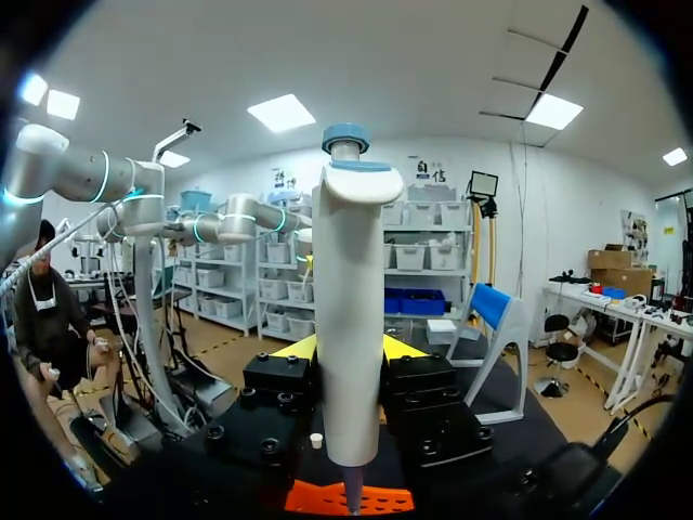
camera-to-pixel (x=274, y=163) distance (metres) ... 3.2
measured depth of pixel (x=251, y=127) (metres) ... 2.4
pixel (x=408, y=217) camera range (metres) ... 2.2
pixel (x=513, y=178)–pixel (x=255, y=322) distance (metres) ... 3.9
closer to camera (pixel (x=513, y=178) vs pixel (x=255, y=322)) ... pixel (x=513, y=178)
